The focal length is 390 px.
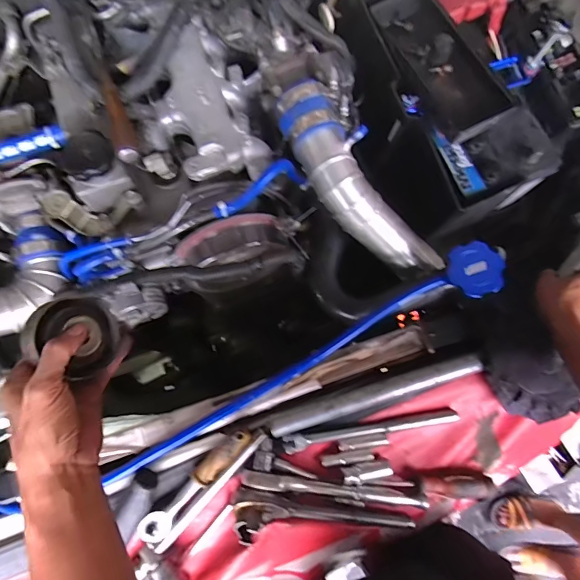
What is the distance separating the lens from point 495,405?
1.763ft

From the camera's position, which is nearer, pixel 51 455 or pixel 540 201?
pixel 51 455

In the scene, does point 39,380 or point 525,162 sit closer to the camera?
point 39,380

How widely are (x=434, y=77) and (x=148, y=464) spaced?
63.9cm

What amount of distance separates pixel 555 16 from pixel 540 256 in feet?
1.287

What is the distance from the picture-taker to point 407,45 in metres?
0.562

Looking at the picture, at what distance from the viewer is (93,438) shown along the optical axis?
35.2cm

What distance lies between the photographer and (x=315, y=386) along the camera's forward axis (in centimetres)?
50.0

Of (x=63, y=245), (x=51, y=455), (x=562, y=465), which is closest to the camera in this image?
(x=51, y=455)

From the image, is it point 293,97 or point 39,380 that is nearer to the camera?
point 39,380

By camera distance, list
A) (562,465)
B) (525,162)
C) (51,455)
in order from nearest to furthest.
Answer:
(51,455) < (525,162) < (562,465)

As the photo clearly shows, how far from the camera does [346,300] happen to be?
1.778 ft

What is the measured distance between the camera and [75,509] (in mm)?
306

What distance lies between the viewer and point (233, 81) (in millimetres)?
554

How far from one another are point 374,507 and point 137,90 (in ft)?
2.087

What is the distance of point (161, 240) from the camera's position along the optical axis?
20.10 inches

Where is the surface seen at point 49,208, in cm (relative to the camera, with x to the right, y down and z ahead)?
(-31.1, -10.5, 50.4)

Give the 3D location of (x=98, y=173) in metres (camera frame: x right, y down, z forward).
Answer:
(-0.237, -0.144, 0.483)

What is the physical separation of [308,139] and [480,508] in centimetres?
167.2

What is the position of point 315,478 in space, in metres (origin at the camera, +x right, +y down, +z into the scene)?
(0.032, 0.241, 0.496)

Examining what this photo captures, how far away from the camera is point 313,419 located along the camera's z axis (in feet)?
1.583

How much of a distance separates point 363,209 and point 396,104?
0.162 metres

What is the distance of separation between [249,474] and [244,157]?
40.1 cm
